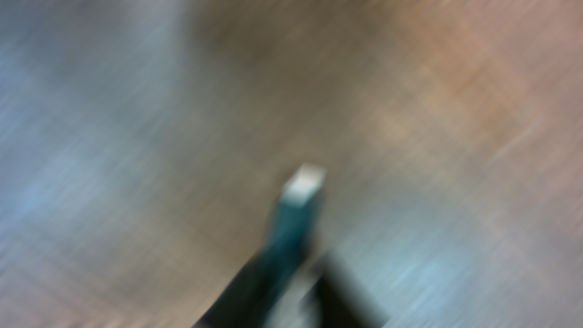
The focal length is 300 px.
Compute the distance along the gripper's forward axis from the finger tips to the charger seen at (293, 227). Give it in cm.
0.6 centimetres
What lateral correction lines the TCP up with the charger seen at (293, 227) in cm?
right by 0.2 centimetres
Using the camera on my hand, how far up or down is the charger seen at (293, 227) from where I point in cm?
up by 1.3 centimetres
